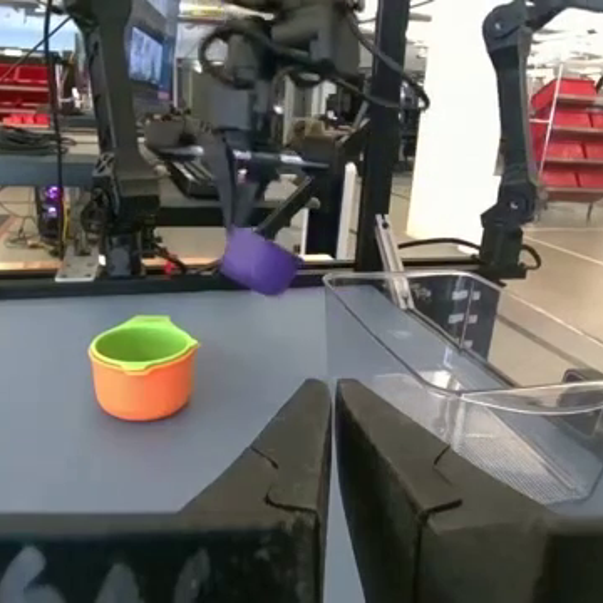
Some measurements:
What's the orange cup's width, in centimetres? I'd say 7.9 cm.
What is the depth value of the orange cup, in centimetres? The orange cup sits about 41.6 cm away.
